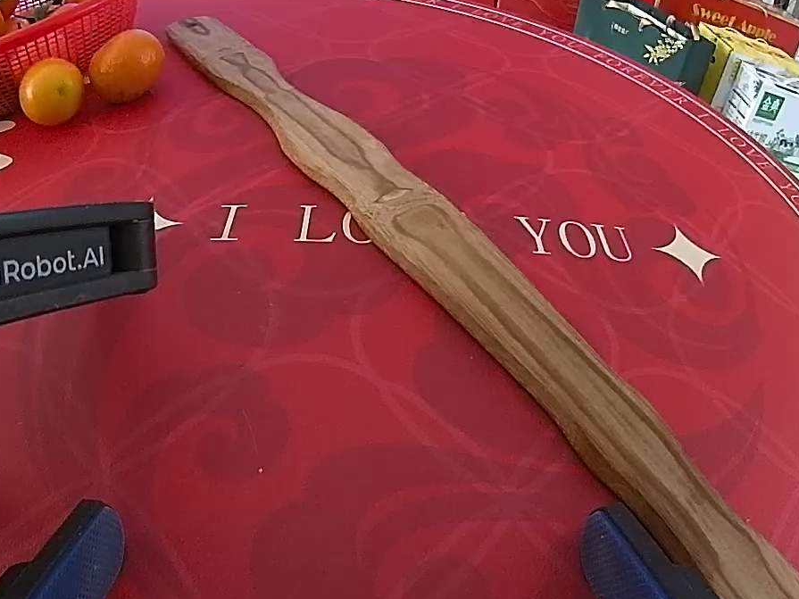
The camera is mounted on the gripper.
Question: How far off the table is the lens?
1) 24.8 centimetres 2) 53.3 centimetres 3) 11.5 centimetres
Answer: 3

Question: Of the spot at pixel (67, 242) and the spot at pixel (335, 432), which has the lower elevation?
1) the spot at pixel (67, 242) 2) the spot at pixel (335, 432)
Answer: 2

